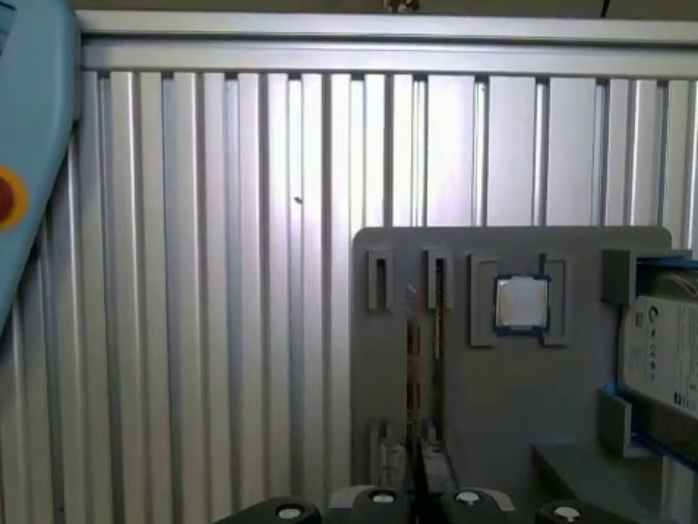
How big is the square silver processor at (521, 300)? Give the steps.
Real span ~ 3.5 cm
Edges: (521, 275), (521, 331)
Span in pixels = 331 - 275 = 56 px
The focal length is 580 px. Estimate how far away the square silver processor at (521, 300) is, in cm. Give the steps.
Distance from the camera = focal length * real span / span in pixels = 580 * 3.5 / 56 = 36.2 cm
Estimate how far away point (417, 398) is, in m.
0.369
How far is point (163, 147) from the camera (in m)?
0.366
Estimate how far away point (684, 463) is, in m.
0.303
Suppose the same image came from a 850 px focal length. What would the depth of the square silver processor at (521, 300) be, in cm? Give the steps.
Distance from the camera = focal length * real span / span in pixels = 850 * 3.5 / 56 = 53.1 cm
